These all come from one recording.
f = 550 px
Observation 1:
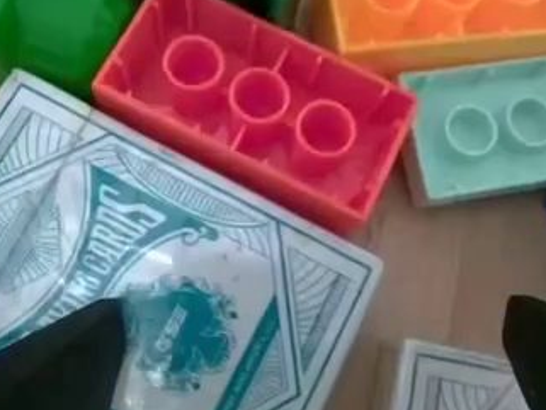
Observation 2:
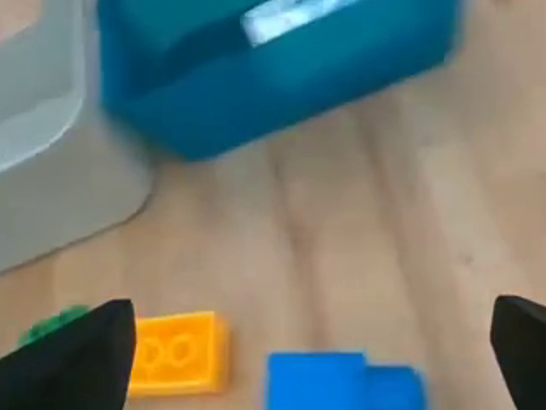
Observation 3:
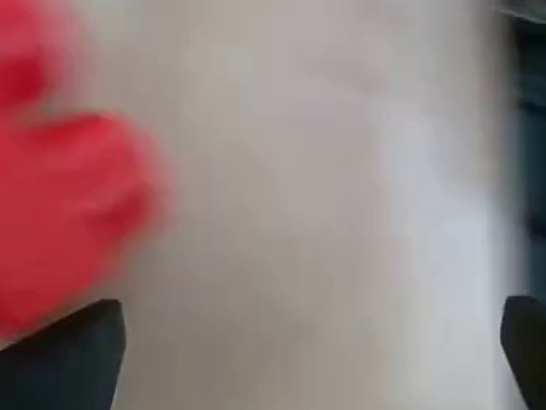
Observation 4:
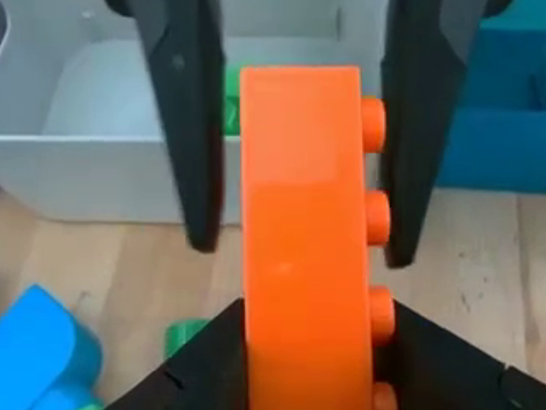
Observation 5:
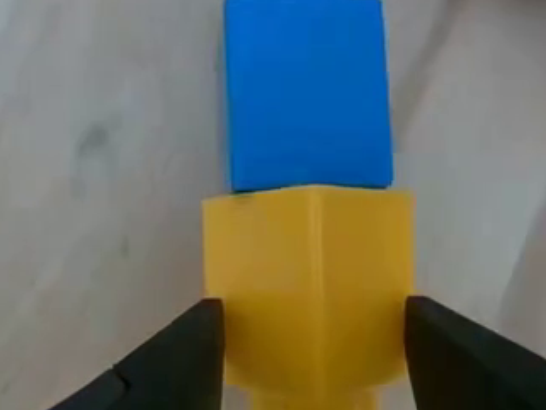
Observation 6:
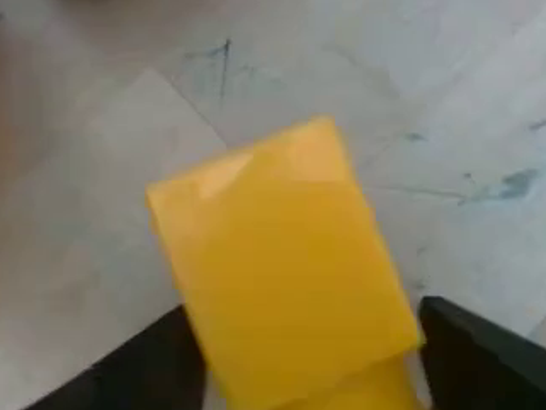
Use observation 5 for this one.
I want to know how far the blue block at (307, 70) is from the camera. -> 106 millimetres.
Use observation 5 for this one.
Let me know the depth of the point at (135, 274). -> I'd estimate 122 millimetres.
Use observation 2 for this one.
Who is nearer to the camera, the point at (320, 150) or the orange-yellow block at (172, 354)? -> Pretty sure it's the orange-yellow block at (172, 354).
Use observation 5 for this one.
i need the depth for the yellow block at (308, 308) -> 98 millimetres from the camera.
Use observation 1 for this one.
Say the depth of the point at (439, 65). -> 122 millimetres.
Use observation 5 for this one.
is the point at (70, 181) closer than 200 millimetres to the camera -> yes
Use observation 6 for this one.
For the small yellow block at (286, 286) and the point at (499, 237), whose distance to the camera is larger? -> The point at (499, 237) is deeper.
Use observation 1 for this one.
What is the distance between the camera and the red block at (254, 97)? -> Depth: 111 millimetres.
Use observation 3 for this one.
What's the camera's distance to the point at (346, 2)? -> Estimated at 170 millimetres.
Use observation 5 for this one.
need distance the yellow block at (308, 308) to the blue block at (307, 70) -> 45 millimetres
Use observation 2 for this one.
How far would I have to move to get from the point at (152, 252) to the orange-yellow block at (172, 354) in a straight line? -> They're about 72 millimetres apart.
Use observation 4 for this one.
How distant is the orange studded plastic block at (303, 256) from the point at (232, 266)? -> I'd say 177 millimetres.
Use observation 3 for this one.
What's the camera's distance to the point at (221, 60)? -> It's roughly 147 millimetres from the lens.
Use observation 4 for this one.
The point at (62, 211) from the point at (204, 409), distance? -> approx 224 millimetres
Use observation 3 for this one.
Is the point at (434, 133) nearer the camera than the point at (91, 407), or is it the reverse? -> Going with the point at (91, 407).
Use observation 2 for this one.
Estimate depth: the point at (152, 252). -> I'd say 300 millimetres.
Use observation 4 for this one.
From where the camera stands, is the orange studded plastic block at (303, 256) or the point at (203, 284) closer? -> The orange studded plastic block at (303, 256) is closest.
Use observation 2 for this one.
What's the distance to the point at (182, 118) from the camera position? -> Maybe 285 millimetres.
